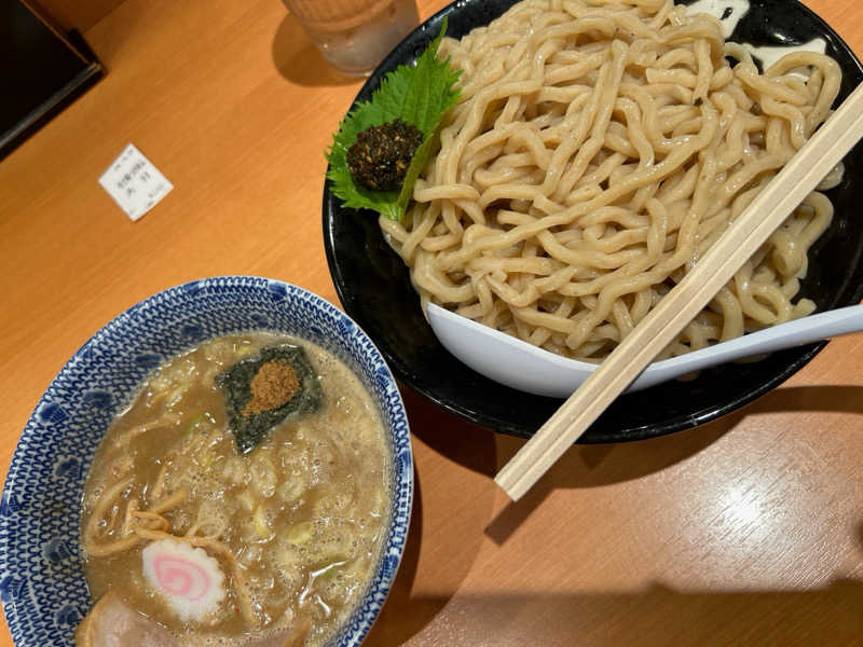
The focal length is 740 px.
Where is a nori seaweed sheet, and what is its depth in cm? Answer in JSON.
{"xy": [243, 394], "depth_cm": 28.1}
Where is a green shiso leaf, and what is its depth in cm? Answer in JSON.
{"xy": [391, 105], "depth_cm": 30.4}
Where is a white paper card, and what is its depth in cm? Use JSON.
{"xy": [135, 182], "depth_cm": 39.5}
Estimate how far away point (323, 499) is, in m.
0.27
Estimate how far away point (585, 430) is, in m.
0.24
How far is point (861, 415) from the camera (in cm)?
28.5
